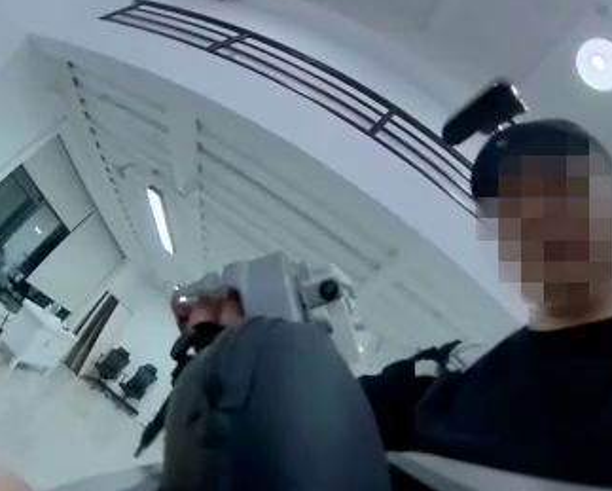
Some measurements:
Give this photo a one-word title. Workspace
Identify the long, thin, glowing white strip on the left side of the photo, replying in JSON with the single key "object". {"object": "ceiling light"}
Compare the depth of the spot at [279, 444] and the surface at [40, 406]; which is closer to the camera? the spot at [279, 444]
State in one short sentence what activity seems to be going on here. Someone with a device mounted on their cap seems to be handling or testing some equipment indoors.
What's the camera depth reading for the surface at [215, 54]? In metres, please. about 2.0 meters
